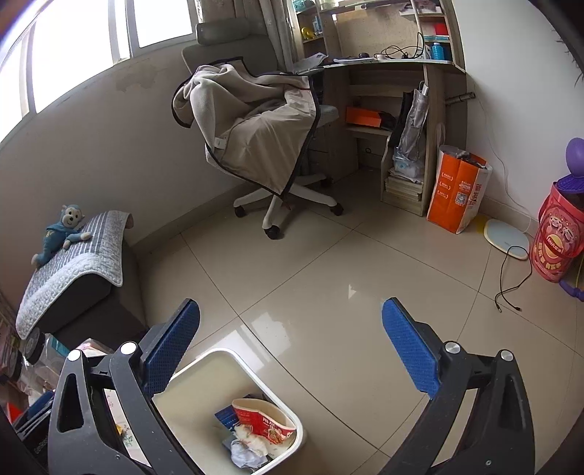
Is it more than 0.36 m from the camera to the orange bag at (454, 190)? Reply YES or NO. YES
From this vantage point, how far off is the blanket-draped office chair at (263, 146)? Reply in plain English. The distance between the lens and the blanket-draped office chair at (263, 146) is 0.699 m.
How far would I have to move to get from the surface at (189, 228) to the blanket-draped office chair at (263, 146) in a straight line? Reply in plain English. The vector from the surface at (189, 228) to the blanket-draped office chair at (263, 146) has a length of 0.777 m.
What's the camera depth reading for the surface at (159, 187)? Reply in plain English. The surface at (159, 187) sits 1.050 m from the camera.
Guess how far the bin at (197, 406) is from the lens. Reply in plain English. The z-distance from the camera to the bin at (197, 406) is 0.334 m.
